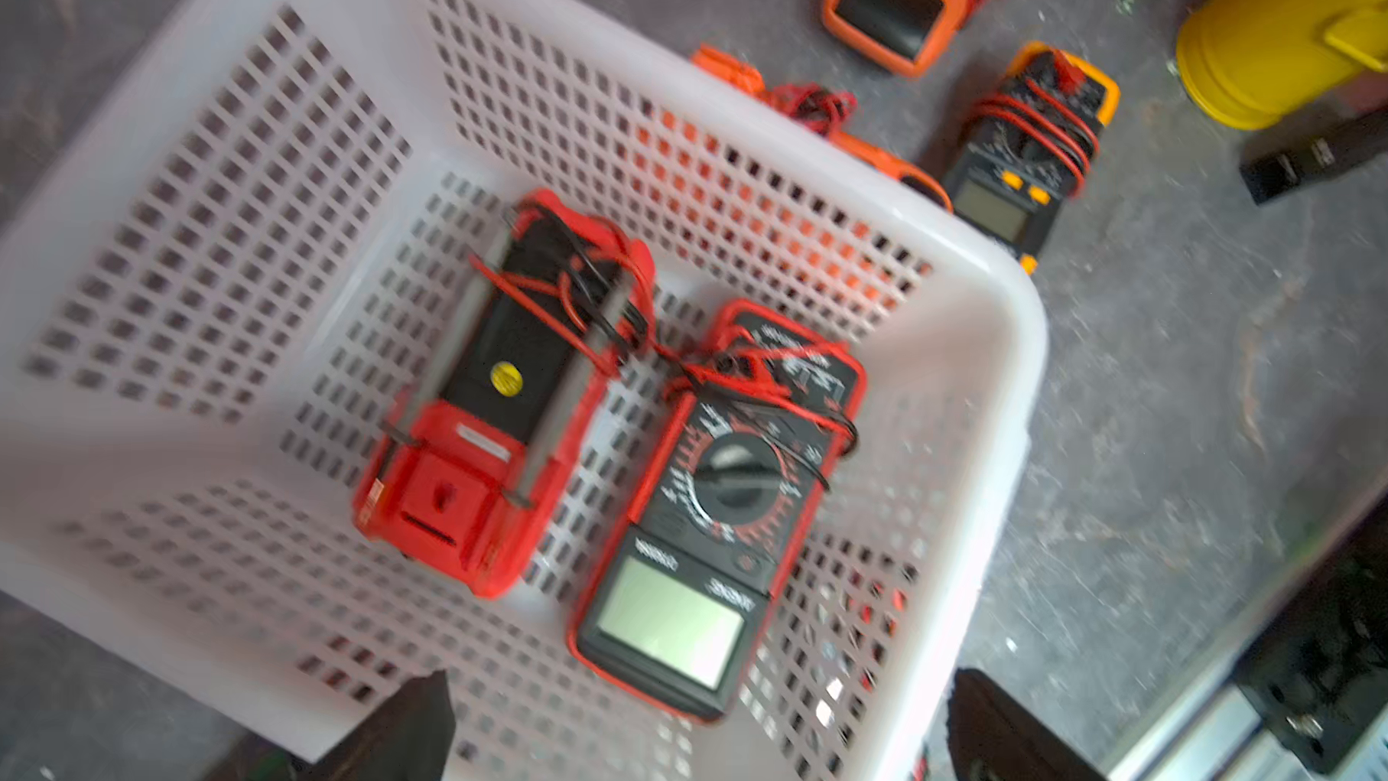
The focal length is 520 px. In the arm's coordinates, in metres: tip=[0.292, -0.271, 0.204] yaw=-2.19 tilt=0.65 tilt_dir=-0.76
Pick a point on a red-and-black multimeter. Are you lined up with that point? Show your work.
Red-and-black multimeter: pixel (713, 507)
Where the gripper would land if lowered straight down: (664, 580)
Error right in the picture: about 0.024 m
Error up in the picture: about 0.032 m
Picture right, in the arm's axes = (cos(yaw), sin(yaw)) = (cos(-2.19), sin(-2.19)) = (-0.580, -0.814)
Picture up, in the arm's axes = (-sin(yaw), cos(yaw)) = (0.814, -0.580)
Move = error right * picture right + error up * picture up = 0.024 * (-0.580, -0.814) + 0.032 * (0.814, -0.580) = (0.012, -0.038) m
Target = tip + move = (0.292, -0.271) + (0.012, -0.038) = (0.304, -0.309) m
Distance to move = sqrt(0.012^2 + (-0.038)^2) = 0.040 m
Lined up (within 0.02 m)? 0.040 >= 0.02, so no
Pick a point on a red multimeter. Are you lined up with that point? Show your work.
Red multimeter: pixel (508, 397)
Where the gripper would land if lowered straight down: (664, 580)
Error right in the picture: about -0.071 m
Error up in the picture: about 0.079 m
Picture right, in the arm's axes = (cos(yaw), sin(yaw)) = (cos(-2.19), sin(-2.19)) = (-0.580, -0.814)
Picture up, in the arm's axes = (-sin(yaw), cos(yaw)) = (0.814, -0.580)
Move = error right * picture right + error up * picture up = -0.071 * (-0.580, -0.814) + 0.079 * (0.814, -0.580) = (0.105, 0.012) m
Target = tip + move = (0.292, -0.271) + (0.105, 0.012) = (0.397, -0.259) m
Distance to move = sqrt(0.105^2 + 0.012^2) = 0.106 m
Lined up (within 0.02 m)? 0.106 >= 0.02, so no
